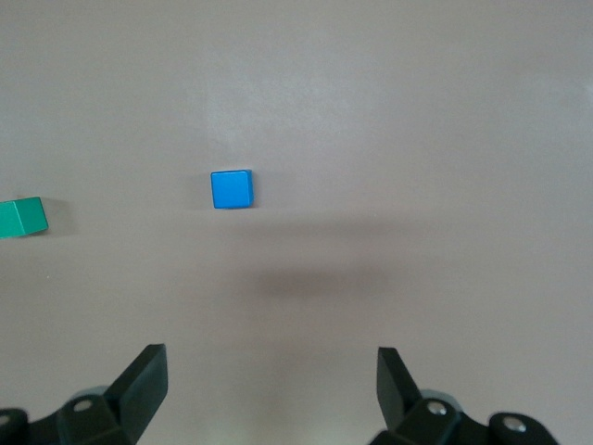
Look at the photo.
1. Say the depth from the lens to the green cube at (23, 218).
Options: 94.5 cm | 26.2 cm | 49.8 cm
49.8 cm
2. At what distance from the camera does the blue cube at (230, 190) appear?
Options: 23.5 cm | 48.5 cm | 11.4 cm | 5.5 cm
48.5 cm
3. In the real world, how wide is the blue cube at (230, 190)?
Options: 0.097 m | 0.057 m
0.057 m
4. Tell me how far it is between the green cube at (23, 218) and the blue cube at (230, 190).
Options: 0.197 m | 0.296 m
0.296 m
